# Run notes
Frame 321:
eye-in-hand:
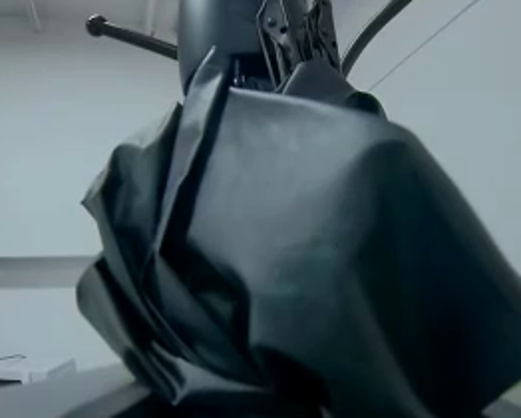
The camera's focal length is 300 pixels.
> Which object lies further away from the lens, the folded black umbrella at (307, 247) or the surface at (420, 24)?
The surface at (420, 24).
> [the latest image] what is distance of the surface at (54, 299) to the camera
138.4 cm.
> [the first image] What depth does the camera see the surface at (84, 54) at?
172.6 cm.
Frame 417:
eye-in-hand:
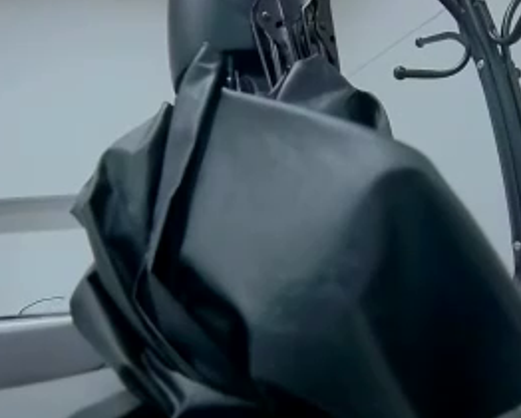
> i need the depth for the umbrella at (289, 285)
4.9 cm.
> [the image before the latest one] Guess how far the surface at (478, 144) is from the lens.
85.0 cm.
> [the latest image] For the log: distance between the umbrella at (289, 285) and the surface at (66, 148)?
169.3 cm.
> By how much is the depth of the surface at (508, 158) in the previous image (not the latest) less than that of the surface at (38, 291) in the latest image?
53.4 cm.
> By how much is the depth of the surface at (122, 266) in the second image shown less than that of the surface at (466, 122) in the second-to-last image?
82.5 cm.
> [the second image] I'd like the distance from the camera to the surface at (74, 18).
146.0 cm.
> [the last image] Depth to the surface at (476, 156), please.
106.8 cm.
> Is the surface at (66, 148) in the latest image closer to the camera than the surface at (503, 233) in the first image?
No.
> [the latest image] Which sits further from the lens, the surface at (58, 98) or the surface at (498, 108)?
The surface at (58, 98).
